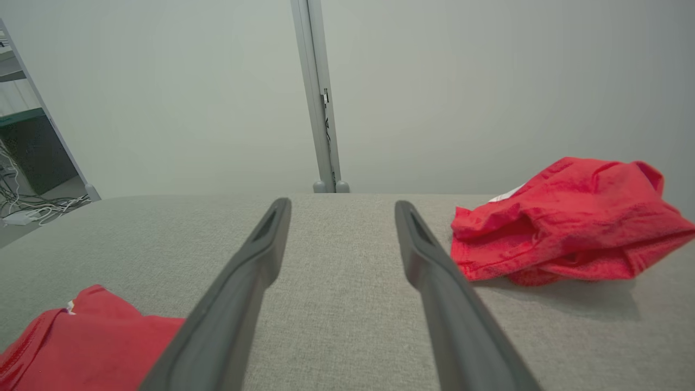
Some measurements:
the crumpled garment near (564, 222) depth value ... 0.201 m
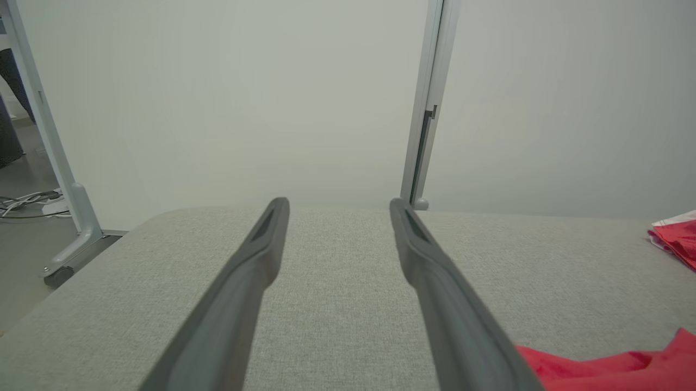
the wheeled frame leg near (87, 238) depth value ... 0.839 m
